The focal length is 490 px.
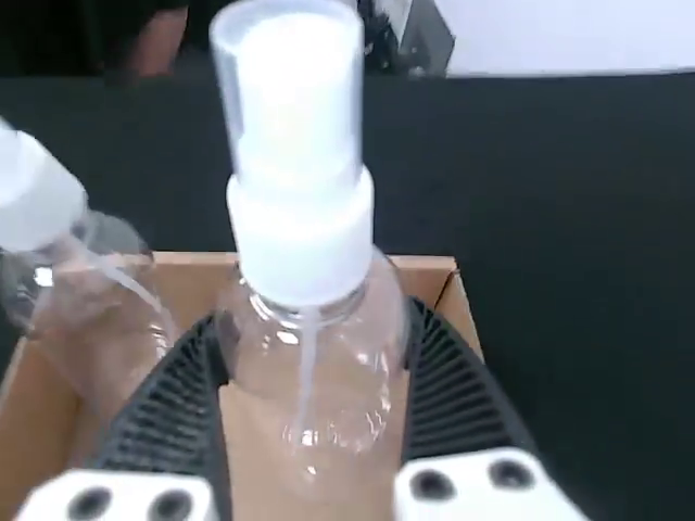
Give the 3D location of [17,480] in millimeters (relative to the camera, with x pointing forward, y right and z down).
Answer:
(159, -105, 73)

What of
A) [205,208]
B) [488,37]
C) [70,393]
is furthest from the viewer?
[488,37]

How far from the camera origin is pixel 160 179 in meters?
0.276

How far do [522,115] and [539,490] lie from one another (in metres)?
0.308

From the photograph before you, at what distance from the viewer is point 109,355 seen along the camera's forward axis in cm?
14.7

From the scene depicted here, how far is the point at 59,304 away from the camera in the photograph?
0.416 ft

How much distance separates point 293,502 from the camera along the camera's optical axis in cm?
18.7

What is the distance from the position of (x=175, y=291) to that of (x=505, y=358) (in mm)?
151

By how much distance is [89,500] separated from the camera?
0.250ft

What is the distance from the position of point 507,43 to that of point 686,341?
2.528 ft

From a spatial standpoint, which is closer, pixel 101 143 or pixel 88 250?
pixel 88 250

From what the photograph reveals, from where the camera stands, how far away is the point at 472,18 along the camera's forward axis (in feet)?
3.190

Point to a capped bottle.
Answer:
[310,380]

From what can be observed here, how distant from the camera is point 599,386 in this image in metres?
0.224

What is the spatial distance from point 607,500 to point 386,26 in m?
1.534

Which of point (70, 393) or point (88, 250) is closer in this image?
point (88, 250)

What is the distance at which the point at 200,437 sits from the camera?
0.092 m

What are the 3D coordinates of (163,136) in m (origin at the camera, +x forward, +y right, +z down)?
(0.297, -0.107, -0.071)
